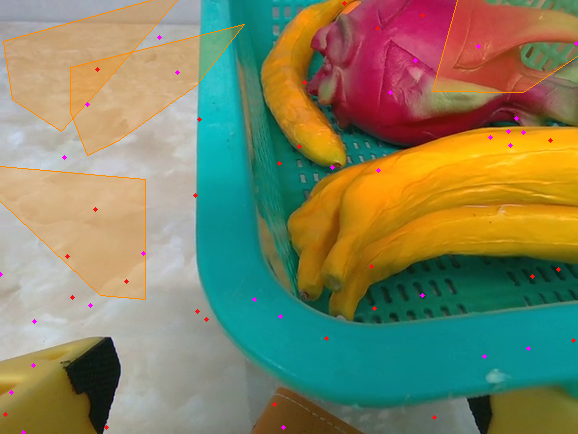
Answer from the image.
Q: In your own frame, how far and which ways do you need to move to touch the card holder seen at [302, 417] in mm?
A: right by 5 millimetres, down by 55 millimetres and forward by 21 millimetres
